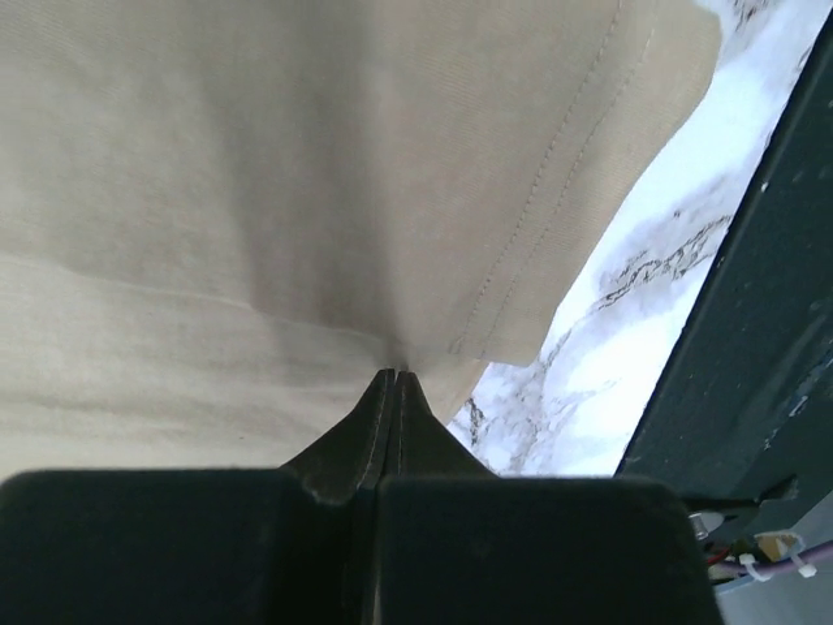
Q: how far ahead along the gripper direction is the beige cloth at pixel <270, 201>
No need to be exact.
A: 12 millimetres
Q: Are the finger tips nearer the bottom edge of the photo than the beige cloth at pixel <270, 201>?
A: yes
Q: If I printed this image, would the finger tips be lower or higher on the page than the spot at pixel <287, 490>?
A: higher
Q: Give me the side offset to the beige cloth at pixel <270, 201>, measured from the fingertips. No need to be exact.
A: left 27 millimetres
